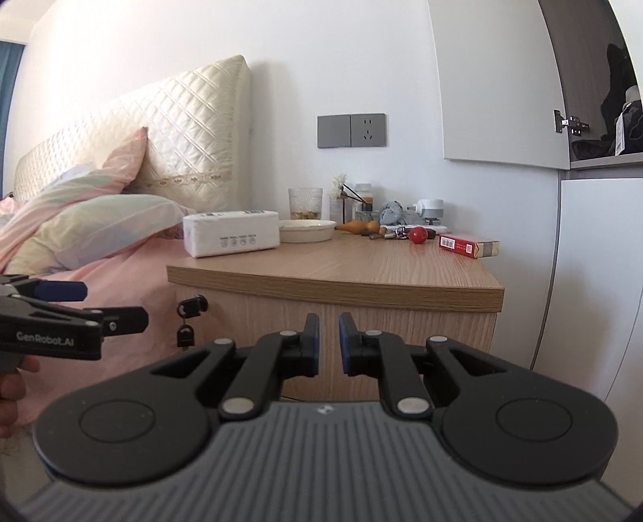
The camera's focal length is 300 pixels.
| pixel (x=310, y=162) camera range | 29.7 in. |
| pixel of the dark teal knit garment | No dark teal knit garment in this image. |
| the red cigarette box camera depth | 15.2 in. |
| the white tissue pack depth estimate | 16.4 in. |
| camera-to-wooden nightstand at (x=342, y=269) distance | 13.3 in. |
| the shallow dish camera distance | 20.2 in. |
